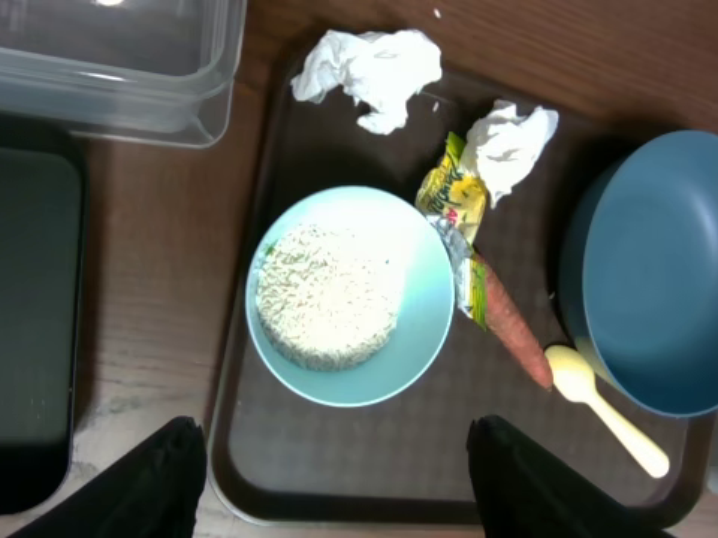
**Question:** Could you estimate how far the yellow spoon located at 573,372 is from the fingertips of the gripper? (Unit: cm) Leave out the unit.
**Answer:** 31

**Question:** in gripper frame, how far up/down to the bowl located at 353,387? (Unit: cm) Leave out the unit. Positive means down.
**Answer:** 11

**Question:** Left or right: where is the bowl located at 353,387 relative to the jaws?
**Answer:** right

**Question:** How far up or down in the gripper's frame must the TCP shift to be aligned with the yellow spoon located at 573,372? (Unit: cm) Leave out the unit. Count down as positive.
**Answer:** 15

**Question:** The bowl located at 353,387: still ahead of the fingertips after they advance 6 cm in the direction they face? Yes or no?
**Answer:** Yes

